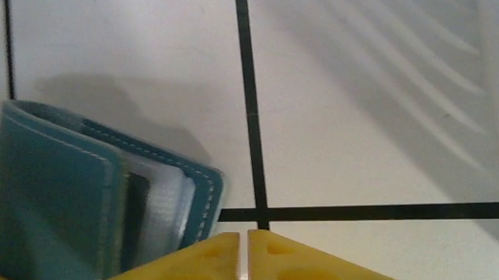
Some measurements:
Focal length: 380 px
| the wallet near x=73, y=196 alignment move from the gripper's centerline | 49 millimeters left; 3 millimeters up |
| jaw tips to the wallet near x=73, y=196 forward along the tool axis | 18 millimeters |
